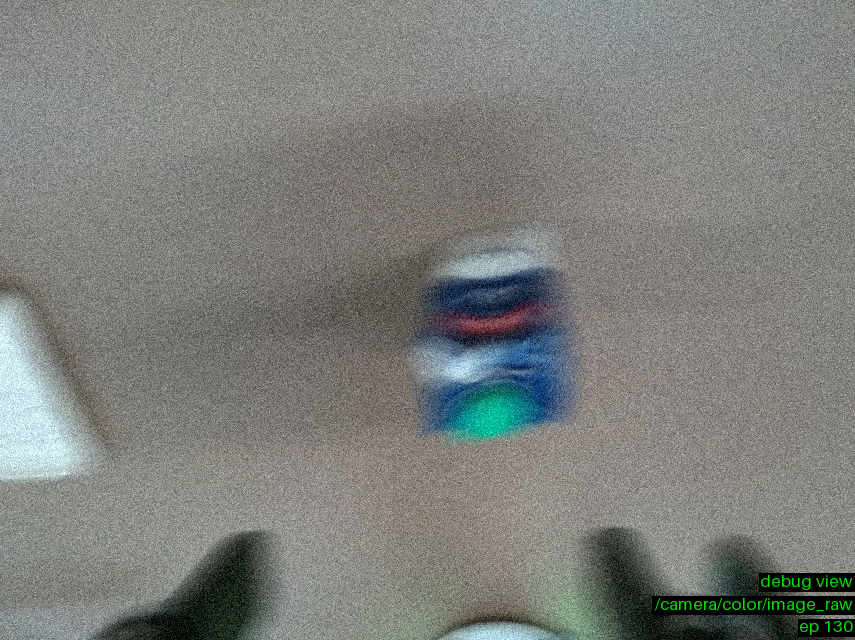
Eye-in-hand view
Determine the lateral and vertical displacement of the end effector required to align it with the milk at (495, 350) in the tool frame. 2.6 cm to the right, 3.9 cm up.
